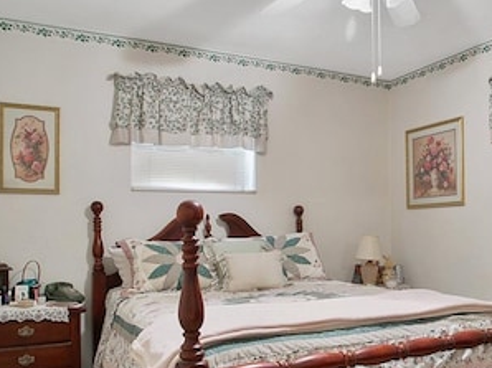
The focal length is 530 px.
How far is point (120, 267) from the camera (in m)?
3.534
